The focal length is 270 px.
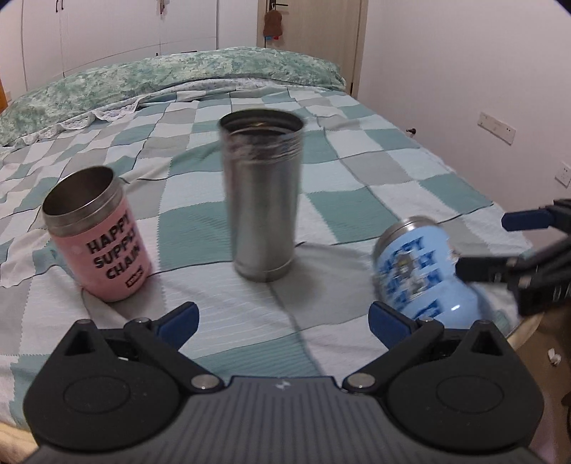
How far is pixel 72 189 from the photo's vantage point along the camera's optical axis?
18.7 centimetres

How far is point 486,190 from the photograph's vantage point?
1180 mm

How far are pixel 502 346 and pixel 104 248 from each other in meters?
0.25

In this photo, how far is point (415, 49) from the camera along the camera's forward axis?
1.35 m

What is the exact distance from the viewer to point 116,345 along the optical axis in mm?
79

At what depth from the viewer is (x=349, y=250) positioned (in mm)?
281

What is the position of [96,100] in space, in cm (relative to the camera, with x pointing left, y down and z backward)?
(70.2, -51.1, -70.6)

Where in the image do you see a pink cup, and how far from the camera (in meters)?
[98, 236], 0.169 meters

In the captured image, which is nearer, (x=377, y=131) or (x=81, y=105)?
(x=377, y=131)

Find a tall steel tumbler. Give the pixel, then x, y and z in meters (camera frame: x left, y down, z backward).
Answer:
(262,200), at (0.016, -0.027, -0.192)

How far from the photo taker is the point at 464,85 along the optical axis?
1.11 meters

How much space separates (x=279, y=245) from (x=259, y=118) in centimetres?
10.8

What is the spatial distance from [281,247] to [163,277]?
0.12m

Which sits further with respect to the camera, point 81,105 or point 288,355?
point 81,105

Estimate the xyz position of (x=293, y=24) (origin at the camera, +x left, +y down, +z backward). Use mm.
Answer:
(-69, -1679, -1593)

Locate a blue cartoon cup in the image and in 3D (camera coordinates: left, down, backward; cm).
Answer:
(418, 271), at (-9.9, 2.5, -18.0)

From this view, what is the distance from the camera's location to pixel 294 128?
17.8 centimetres

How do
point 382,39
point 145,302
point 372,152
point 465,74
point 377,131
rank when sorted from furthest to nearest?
point 382,39 → point 465,74 → point 377,131 → point 372,152 → point 145,302

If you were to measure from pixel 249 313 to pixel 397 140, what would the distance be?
496 millimetres

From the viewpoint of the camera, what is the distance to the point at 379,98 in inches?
75.25
